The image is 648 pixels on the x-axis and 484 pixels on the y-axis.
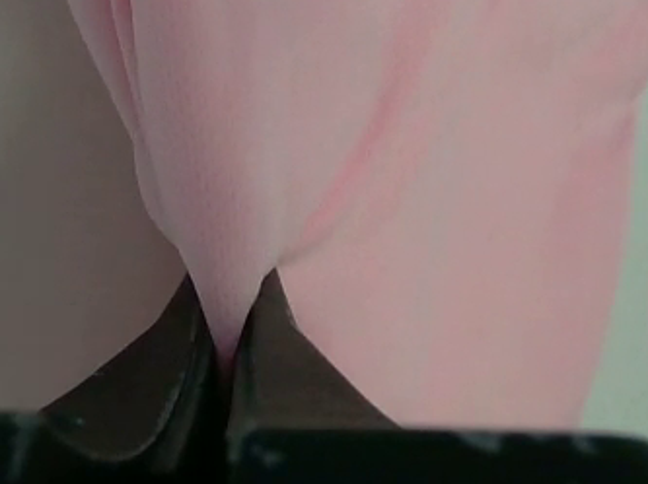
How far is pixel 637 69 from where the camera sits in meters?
0.31

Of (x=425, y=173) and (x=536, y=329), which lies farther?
(x=536, y=329)

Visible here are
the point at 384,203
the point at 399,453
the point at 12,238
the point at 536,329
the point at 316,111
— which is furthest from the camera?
the point at 536,329

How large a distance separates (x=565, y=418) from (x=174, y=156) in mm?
255

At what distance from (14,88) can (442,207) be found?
14.4 centimetres

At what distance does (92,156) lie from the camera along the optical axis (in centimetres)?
19.0

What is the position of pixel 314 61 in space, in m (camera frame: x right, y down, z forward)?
(-0.003, -0.049, 0.204)

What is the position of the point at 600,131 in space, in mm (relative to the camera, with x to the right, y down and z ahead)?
(110, -45, 313)

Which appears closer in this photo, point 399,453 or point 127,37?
point 399,453

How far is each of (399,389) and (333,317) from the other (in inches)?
1.84

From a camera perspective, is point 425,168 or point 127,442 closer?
point 127,442

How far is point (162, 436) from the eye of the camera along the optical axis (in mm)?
69

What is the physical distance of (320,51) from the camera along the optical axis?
0.20m

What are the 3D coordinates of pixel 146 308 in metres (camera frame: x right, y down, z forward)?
(-0.049, 0.018, 0.210)

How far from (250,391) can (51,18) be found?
12.7 centimetres

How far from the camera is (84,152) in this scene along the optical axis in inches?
7.40

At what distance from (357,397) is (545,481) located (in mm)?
53

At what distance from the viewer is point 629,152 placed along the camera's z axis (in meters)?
0.33

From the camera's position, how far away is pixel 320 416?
3.05 inches

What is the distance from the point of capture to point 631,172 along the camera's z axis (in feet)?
1.11

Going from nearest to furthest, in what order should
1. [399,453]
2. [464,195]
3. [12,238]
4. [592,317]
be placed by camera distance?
[399,453] → [12,238] → [464,195] → [592,317]

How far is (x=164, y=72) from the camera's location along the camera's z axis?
0.15 metres

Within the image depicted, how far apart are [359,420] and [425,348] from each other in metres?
0.20
